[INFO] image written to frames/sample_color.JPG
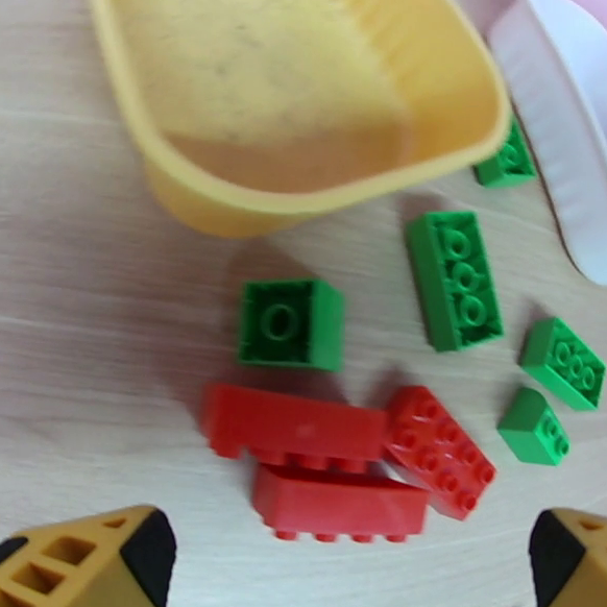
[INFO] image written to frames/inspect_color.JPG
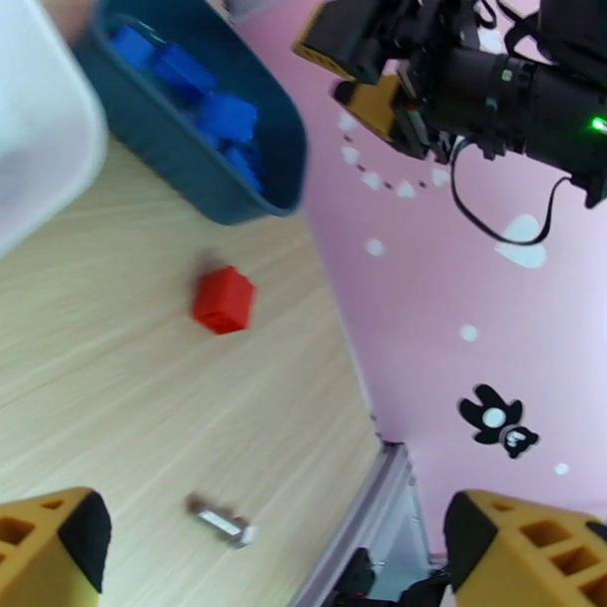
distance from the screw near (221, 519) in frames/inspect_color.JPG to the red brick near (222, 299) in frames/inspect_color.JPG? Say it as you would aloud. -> six inches
